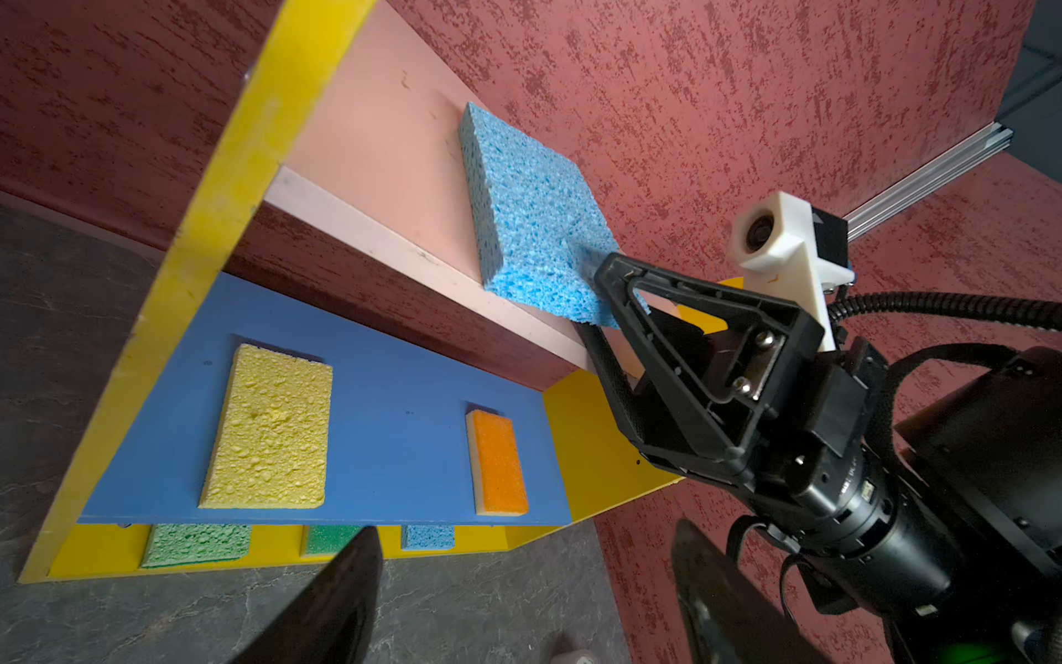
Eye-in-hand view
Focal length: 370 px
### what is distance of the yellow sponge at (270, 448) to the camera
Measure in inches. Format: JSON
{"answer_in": 11.3}

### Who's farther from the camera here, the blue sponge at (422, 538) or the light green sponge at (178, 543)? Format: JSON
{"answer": "blue sponge"}

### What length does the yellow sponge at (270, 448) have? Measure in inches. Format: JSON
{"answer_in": 4.6}

